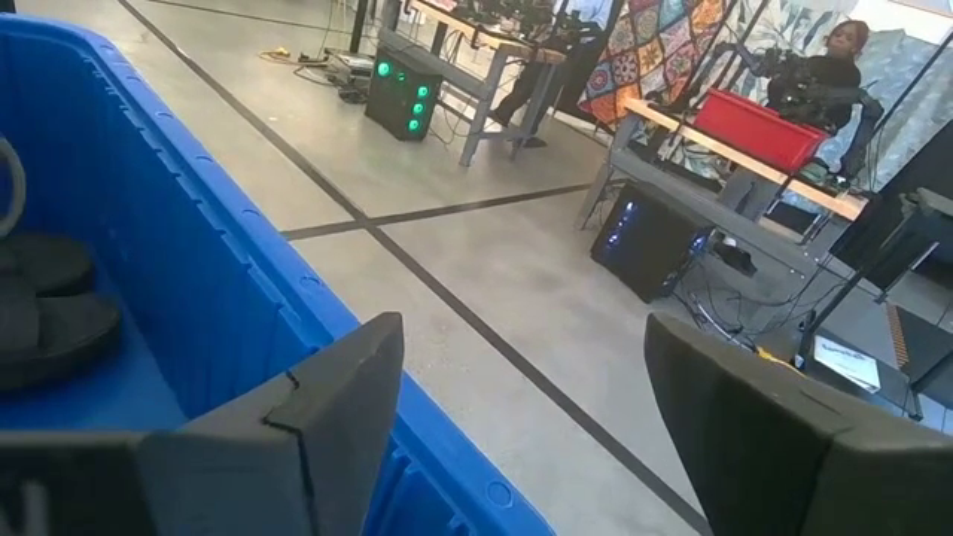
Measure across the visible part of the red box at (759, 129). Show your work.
Real size ≈ 21.8 cm
Edge pixels: (750, 153), (769, 108)
Size in pixels = √((769 - 750)² + (153 - 108)²) = 49 px
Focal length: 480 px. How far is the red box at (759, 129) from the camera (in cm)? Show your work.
Distance = focal length × real size / size in pixels = 480 × 21.8 / 49 = 213.6 cm
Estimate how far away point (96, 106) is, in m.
0.374
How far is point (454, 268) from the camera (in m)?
2.233
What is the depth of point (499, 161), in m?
3.583
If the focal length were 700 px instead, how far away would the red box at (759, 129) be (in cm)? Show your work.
Distance = focal length × real size / size in pixels = 700 × 21.8 / 49 = 311.4 cm
